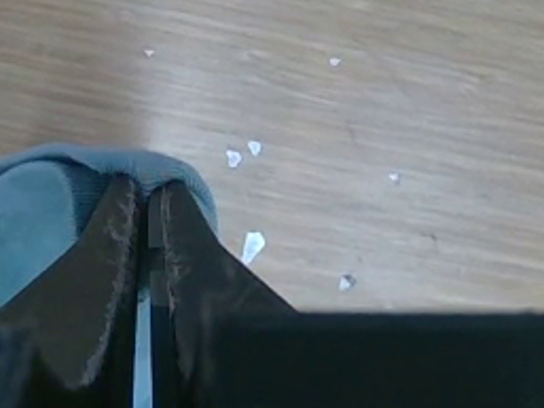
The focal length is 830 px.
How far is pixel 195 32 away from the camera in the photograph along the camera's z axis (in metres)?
0.35

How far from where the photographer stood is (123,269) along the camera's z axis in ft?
0.32

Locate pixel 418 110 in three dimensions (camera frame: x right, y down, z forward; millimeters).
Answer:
(64, -42, 379)

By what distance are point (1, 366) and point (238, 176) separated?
337 millimetres

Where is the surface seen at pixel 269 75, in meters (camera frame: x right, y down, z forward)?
(-0.001, -0.056, 0.361)

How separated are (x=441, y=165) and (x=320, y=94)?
2.59 inches

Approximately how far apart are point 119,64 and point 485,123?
0.549ft

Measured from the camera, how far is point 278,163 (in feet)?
1.22

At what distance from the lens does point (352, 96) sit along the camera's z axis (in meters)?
0.37

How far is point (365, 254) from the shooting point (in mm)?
391

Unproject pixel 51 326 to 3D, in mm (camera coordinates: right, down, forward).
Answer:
(-21, 12, 80)

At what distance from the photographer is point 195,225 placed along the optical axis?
0.12 meters

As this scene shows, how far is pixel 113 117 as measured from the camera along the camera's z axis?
0.35m

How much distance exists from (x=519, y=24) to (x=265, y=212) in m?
0.14

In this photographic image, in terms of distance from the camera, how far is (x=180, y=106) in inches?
14.02

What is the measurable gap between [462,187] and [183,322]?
326 mm

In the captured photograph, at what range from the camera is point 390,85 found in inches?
14.72
